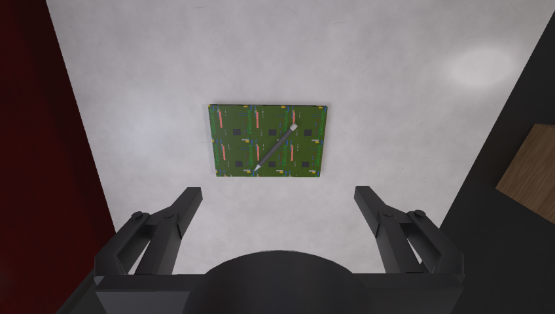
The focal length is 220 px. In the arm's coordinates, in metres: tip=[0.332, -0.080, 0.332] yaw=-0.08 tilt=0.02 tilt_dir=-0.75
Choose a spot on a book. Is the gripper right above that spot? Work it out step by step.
Book: at (260, 133)
Spot straight below the gripper: (275, 104)
Offset right in the picture ≈ -0.025 m
Offset up in the picture ≈ -0.045 m
Picture right, in the arm's axes = (cos(yaw), sin(yaw)) = (cos(-0.08), sin(-0.08)) = (0.997, -0.080)
Picture up, in the arm's axes = (-sin(yaw), cos(yaw)) = (0.080, 0.997)
Move = offset right × picture right + offset up × picture up = -0.025 × (0.997, -0.080) + (-0.045) × (0.080, 0.997) = (-0.029, -0.043) m
Goal = tip + move = (0.332, -0.080) + (-0.029, -0.043) = (0.303, -0.123) m
Length of the move = √((-0.029)² + (-0.043)²) = 0.052 m
Lined up (within 0.02 m)? 0.052 ≥ 0.02, so no
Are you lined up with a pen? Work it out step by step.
Pen: at (276, 145)
Spot straight below the gripper: (275, 104)
Offset right in the picture ≈ 0.001 m
Offset up in the picture ≈ -0.065 m
Picture right, in the arm's axes = (cos(yaw), sin(yaw)) = (cos(-0.08), sin(-0.08)) = (0.997, -0.080)
Picture up, in the arm's axes = (-sin(yaw), cos(yaw)) = (0.080, 0.997)
Move = offset right × picture right + offset up × picture up = 0.001 × (0.997, -0.080) + (-0.065) × (0.080, 0.997) = (-0.004, -0.065) m
Goal = tip + move = (0.332, -0.080) + (-0.004, -0.065) = (0.328, -0.145) m
Length of the move = √((-0.004)² + (-0.065)²) = 0.065 m
Lined up (within 0.02 m)? 0.065 ≥ 0.02, so no
